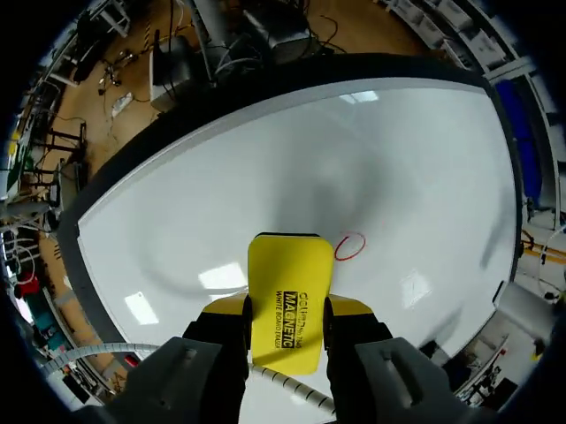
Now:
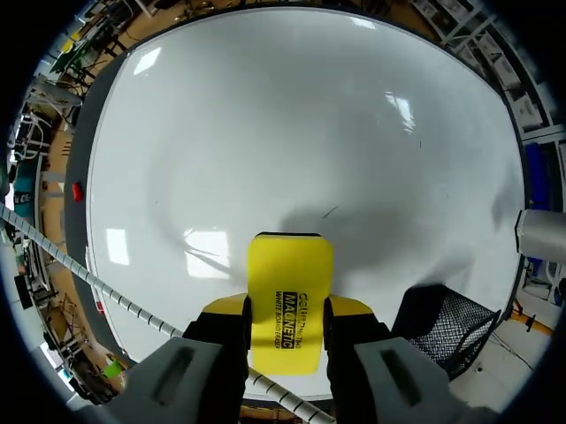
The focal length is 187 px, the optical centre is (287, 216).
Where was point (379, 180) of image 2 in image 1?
hidden
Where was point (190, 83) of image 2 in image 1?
[189, 309]
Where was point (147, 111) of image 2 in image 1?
[166, 329]
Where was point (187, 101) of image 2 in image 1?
hidden
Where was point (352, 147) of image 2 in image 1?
hidden
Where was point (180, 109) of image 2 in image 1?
hidden
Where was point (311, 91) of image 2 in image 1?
hidden
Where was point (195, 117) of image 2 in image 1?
hidden
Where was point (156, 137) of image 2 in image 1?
hidden
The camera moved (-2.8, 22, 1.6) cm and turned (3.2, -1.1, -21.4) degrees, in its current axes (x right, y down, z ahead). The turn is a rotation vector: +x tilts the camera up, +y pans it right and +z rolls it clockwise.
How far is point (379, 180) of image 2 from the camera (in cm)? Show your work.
Match in image 1: hidden, so can't triangulate
Estimated depth ~ 15.5 cm
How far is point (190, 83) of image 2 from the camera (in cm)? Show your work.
Match in image 1: (189, 309)
Lens distortion: too large to triangulate
Estimated depth ~ 15.2 cm
